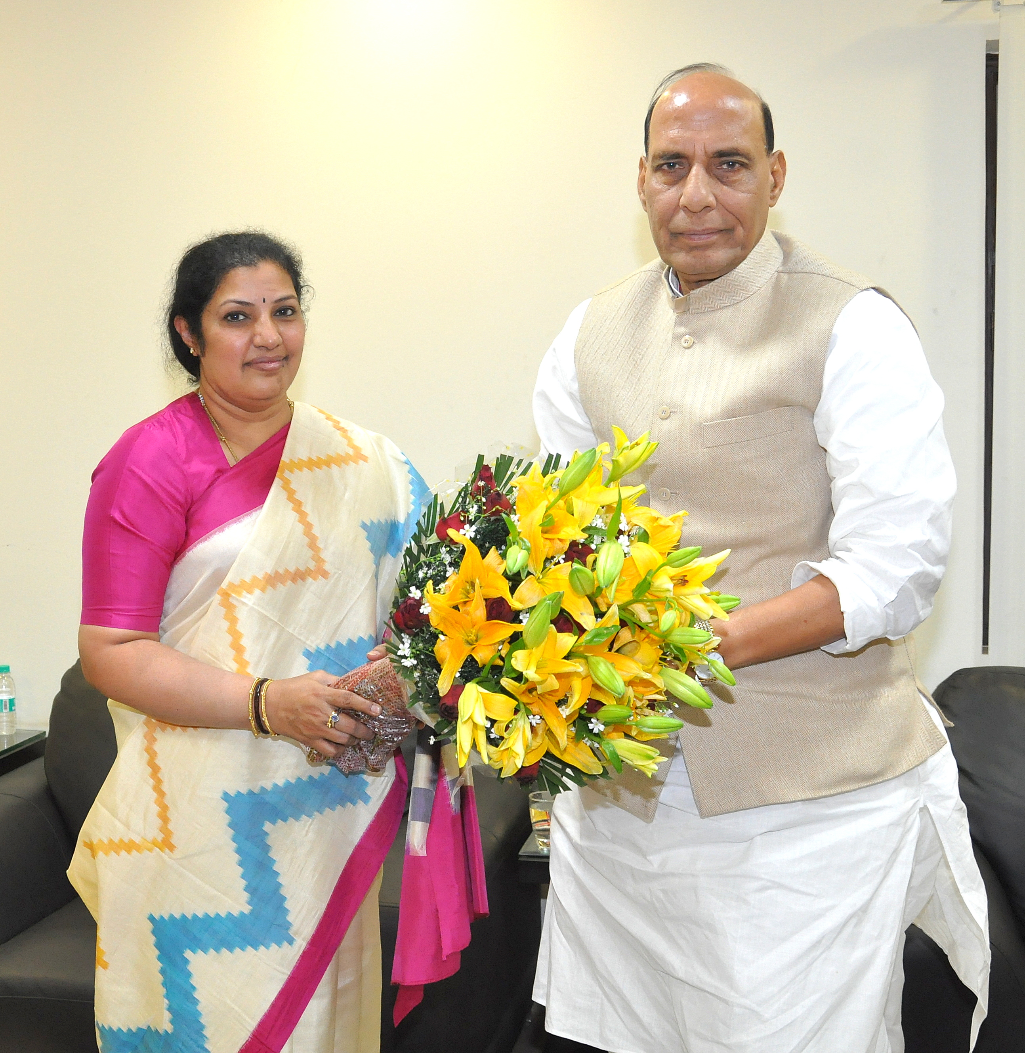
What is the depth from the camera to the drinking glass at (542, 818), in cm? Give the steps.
Opposite edges: (540, 790), (544, 854)
Real span parallel to the image plane ≈ 15.3 cm
Apparent span = sqrt((544 - 540)^2 + (854 - 790)^2) = 64 px
Focal length ≈ 1020 px
Distance from the camera = focal length * real span / apparent span = 1020 * 15.3 / 64 = 243.8 cm
